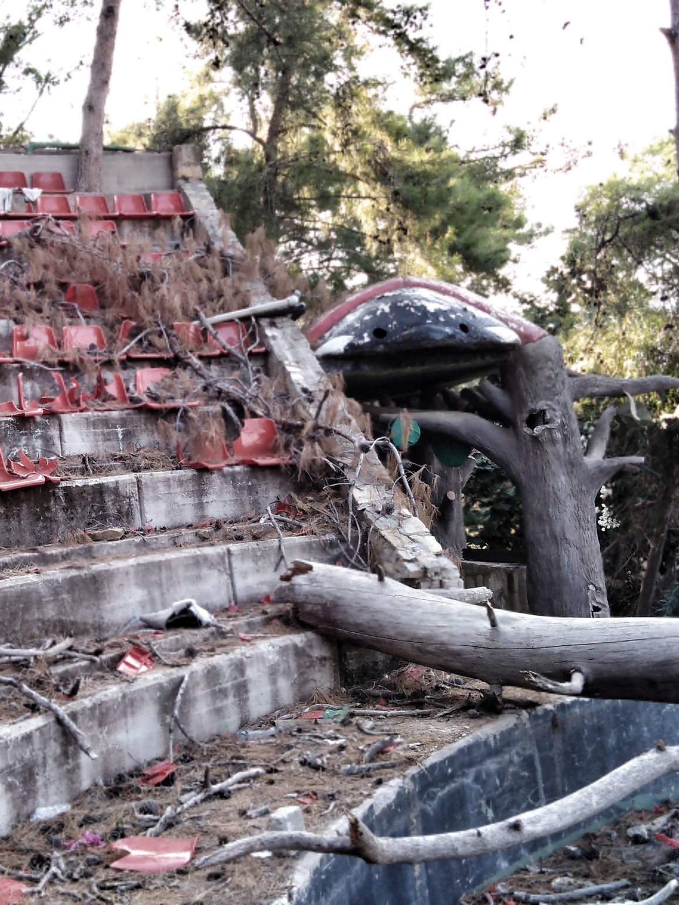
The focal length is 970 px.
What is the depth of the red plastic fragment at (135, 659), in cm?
457.4
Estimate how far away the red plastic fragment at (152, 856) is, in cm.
332.8
